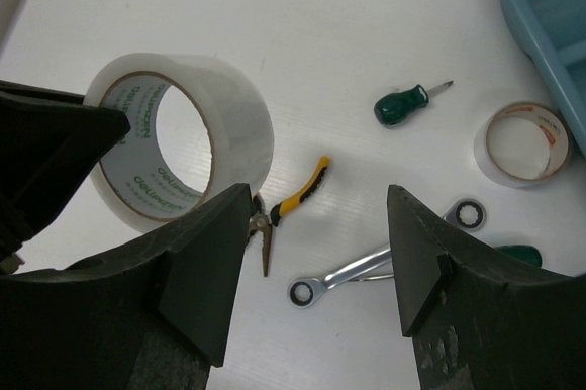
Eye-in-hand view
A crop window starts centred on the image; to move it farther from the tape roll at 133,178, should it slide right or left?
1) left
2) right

2

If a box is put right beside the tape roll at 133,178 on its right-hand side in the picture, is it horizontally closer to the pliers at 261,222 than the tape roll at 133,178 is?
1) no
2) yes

2

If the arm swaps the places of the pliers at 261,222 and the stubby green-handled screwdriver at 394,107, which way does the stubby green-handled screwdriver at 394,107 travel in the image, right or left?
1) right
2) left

2

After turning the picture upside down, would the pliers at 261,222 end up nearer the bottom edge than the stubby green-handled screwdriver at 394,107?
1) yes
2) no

2

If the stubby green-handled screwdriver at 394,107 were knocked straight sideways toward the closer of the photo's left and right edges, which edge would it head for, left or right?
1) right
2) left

1

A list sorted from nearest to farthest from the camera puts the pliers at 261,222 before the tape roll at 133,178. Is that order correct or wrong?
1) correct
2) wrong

2

